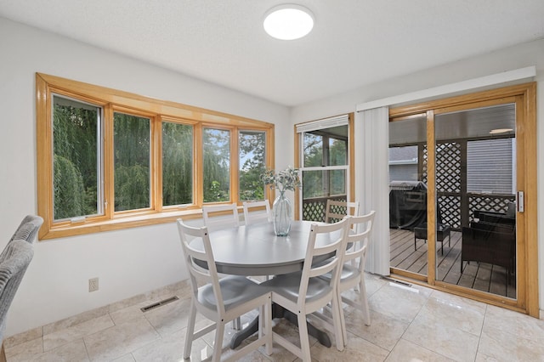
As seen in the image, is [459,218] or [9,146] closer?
[9,146]

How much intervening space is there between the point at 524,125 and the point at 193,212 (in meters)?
3.60

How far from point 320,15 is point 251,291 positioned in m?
2.09

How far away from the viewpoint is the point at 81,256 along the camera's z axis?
2182mm

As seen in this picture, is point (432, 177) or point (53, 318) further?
point (432, 177)

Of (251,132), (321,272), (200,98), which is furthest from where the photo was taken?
(251,132)

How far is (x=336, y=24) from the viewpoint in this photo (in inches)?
76.0

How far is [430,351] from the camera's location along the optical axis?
1.78 metres

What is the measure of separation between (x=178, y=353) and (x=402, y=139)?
126 inches

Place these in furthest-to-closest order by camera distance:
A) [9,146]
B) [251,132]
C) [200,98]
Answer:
[251,132] → [200,98] → [9,146]

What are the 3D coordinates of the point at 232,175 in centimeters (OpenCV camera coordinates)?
(-61, -8, 372)

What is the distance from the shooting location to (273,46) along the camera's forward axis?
2.24m

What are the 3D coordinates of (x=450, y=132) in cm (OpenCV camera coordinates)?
(203, -54, 275)

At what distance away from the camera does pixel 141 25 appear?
75.7 inches

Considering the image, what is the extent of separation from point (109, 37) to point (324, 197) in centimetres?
329

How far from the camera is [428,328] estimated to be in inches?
80.7

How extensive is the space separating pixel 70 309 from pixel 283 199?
2.10 m

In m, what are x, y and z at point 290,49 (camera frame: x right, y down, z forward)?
(0.17, -1.25, 2.30)

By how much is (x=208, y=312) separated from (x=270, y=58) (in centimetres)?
231

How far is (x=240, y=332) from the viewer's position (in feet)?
6.15

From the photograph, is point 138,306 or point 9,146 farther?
point 138,306

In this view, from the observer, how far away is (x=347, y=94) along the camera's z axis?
3443 millimetres

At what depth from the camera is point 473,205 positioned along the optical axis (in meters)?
2.63
